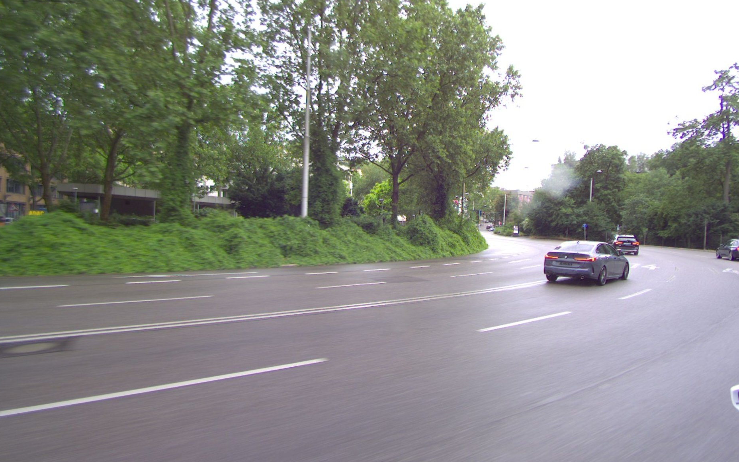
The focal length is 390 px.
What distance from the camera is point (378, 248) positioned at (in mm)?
24260

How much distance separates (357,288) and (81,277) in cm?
908

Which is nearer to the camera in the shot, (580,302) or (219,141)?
(580,302)

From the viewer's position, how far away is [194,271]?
48.3 ft

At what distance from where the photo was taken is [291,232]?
67.2 ft

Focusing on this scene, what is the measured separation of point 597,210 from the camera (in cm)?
7341

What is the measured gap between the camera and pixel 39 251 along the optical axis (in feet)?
47.5

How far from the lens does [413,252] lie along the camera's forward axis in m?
26.0

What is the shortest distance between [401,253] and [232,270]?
40.0ft

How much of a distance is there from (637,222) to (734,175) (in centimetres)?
1304

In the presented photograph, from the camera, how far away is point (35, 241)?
14606mm

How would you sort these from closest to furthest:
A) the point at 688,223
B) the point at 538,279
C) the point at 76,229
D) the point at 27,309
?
the point at 27,309 → the point at 538,279 → the point at 76,229 → the point at 688,223

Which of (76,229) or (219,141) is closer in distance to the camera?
(76,229)

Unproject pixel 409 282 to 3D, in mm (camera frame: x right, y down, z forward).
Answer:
(1247, 1550, 12318)

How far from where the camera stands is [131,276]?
43.2ft

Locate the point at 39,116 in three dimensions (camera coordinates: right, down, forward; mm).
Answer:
(-33476, -11121, 39816)

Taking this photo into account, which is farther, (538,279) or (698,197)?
(698,197)

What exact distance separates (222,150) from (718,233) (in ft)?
204

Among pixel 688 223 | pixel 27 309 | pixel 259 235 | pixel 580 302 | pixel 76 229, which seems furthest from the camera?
pixel 688 223

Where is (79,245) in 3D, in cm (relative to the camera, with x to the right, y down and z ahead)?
(-1121, 53, 1515)

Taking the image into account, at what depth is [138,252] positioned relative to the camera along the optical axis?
52.1 ft

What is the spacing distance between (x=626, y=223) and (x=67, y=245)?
240 feet

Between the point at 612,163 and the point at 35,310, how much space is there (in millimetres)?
88999
